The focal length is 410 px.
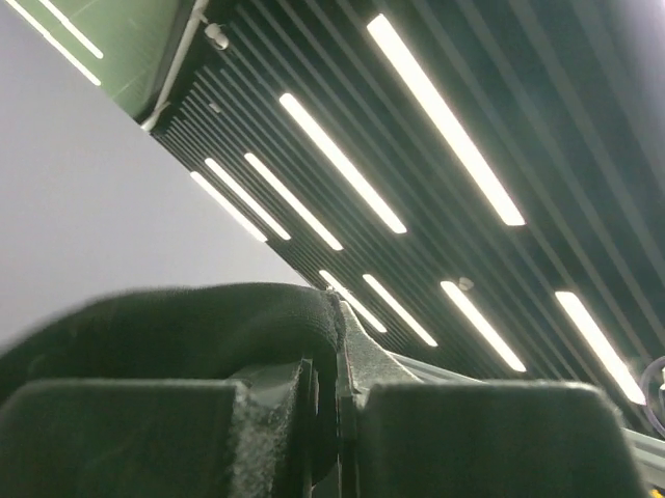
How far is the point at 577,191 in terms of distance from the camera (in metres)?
2.043

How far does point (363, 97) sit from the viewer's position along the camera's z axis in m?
2.262

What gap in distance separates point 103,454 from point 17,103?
803 mm

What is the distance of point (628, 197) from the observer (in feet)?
6.335

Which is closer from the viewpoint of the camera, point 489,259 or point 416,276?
point 489,259

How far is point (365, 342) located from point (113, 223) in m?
0.716

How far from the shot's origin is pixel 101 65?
8.261 feet

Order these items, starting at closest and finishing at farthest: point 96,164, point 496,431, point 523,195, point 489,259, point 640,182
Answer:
point 496,431, point 96,164, point 640,182, point 523,195, point 489,259

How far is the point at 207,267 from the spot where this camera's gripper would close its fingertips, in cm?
67.0

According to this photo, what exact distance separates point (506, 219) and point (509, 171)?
15.72 inches

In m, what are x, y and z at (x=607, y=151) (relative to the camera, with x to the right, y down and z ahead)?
(1.216, -0.462, 1.780)

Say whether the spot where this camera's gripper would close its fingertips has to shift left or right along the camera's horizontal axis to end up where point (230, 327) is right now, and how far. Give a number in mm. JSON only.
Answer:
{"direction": "left", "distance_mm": 26}

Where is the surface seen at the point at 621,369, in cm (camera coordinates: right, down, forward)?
(226.7, 90.5, 314.8)

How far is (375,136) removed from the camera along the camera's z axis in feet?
8.148

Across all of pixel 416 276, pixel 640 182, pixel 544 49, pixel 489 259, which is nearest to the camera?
pixel 544 49

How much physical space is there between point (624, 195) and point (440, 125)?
0.957m

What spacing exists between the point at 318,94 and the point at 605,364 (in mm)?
3118

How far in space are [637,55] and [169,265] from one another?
1.683 m

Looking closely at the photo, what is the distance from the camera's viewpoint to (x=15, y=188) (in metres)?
0.624

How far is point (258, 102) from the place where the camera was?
2793 millimetres

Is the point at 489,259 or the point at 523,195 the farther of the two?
the point at 489,259

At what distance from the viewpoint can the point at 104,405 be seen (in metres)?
0.033

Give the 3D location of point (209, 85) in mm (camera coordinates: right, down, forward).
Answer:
(-908, -1231, 2902)

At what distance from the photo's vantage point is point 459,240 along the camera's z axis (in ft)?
9.594

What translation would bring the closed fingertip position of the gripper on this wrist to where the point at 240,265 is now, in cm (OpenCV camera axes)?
(-18.5, 0.1, 66.0)

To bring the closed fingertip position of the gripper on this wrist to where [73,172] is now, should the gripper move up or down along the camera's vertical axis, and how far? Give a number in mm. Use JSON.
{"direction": "up", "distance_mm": 156}
